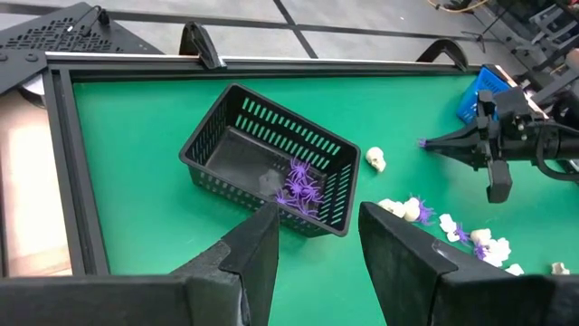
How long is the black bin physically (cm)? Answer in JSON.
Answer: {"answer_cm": 16.0}
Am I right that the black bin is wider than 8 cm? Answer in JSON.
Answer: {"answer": true}
